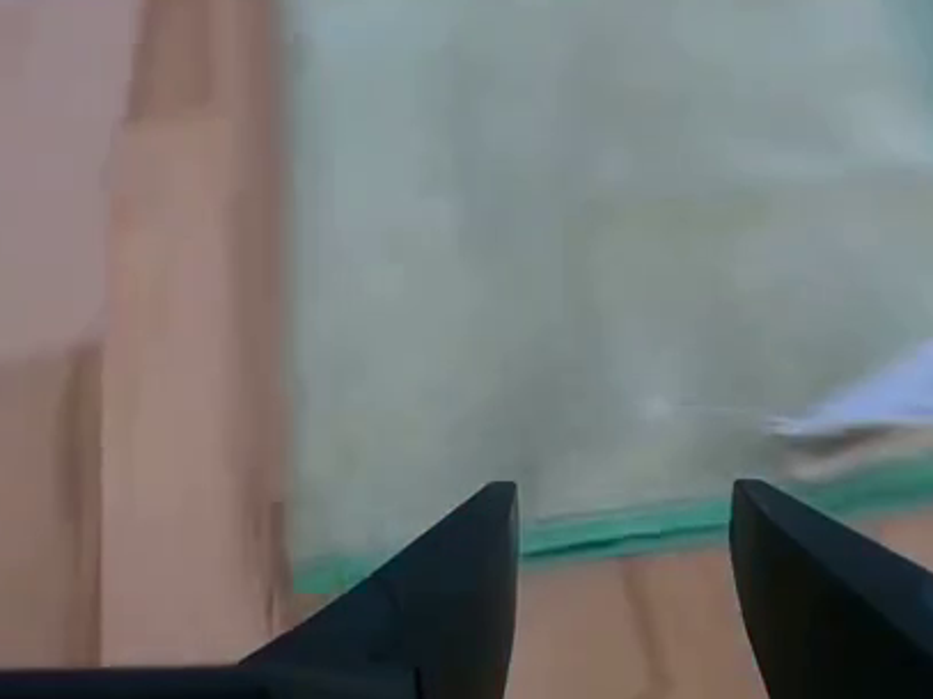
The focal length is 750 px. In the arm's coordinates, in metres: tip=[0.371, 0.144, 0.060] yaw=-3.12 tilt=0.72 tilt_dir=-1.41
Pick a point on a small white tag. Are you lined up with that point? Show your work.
Small white tag: pixel (918, 395)
Where the gripper would land if lowered vertically: (643, 567)
Offset right in the image ≈ 0.067 m
Offset up in the image ≈ 0.041 m
Image right, in the arm's axes = (cos(yaw), sin(yaw)) = (cos(-3.12), sin(-3.12)) = (-1.000, -0.022)
Image up, in the arm's axes = (-sin(yaw), cos(yaw)) = (0.022, -1.000)
Move = offset right × image right + offset up × image up = 0.067 × (-1.000, -0.022) + 0.041 × (0.022, -1.000) = (-0.066, -0.042) m
New position = tip + move = (0.371, 0.144) + (-0.066, -0.042) = (0.305, 0.102) m
Distance to move = √((-0.066)² + (-0.042)²) = 0.078 m
Lined up (within 0.02 m)? 0.078 ≥ 0.02, so no
